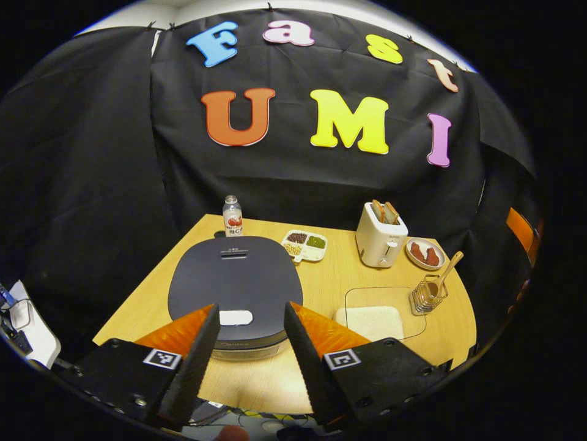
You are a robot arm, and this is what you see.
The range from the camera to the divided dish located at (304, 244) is 0.660 meters.
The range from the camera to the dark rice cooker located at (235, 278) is 0.280 meters.
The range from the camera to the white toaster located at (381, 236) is 0.519 meters.
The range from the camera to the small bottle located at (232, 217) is 0.577 meters.
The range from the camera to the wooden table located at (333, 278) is 0.530 meters.
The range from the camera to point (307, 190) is 0.807 meters.
